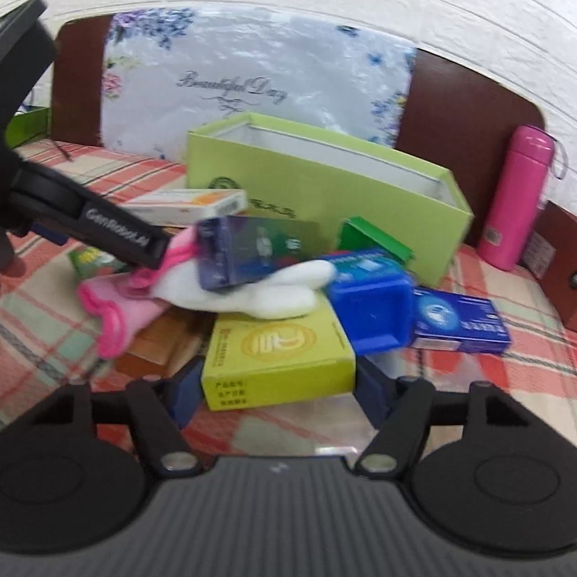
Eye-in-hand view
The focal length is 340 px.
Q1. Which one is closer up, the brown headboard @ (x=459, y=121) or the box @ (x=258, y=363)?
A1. the box

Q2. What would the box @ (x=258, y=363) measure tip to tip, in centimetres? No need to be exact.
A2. Approximately 6 centimetres.

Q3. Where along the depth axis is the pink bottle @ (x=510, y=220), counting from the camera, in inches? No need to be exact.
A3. It's roughly 15 inches from the lens.

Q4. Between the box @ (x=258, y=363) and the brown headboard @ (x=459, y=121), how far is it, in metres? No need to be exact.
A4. roughly 0.43 metres

